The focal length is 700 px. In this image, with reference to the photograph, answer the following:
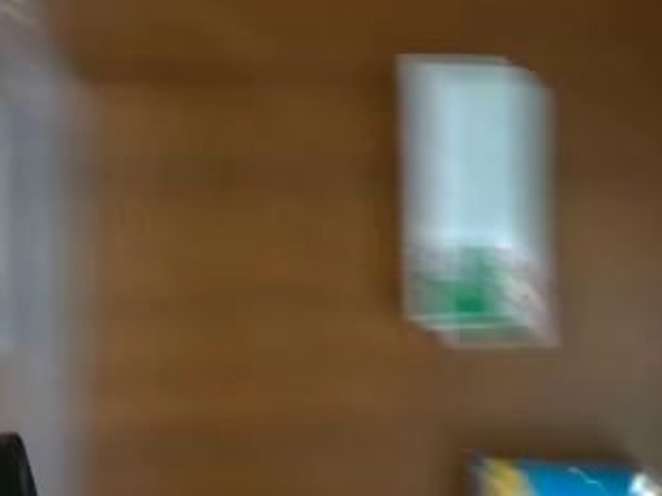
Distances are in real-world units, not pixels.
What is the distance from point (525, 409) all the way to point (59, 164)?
0.800ft

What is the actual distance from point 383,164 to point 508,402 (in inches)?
5.08

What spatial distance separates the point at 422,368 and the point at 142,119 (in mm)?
173

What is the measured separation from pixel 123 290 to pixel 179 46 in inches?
4.52

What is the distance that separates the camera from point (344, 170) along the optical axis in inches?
12.97

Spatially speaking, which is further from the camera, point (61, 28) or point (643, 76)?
point (643, 76)

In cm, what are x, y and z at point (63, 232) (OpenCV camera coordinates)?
(-11.8, -0.7, 31.8)

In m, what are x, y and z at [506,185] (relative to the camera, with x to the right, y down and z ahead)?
(0.081, -0.029, 0.317)

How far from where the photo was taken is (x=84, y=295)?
318 millimetres

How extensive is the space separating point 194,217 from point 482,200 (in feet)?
0.430

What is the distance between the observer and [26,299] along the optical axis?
31.6 cm

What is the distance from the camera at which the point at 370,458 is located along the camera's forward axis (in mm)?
327

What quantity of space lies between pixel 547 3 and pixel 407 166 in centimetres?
11.2

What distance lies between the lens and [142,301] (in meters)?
0.320

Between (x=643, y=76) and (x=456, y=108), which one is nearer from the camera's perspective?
(x=456, y=108)

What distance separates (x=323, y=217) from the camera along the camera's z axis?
1.076 feet

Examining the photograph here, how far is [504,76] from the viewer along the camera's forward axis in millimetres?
314

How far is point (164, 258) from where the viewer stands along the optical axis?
0.322 m

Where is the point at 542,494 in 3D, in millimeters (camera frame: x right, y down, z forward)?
(92, 107, 301)

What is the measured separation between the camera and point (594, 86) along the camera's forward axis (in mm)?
341
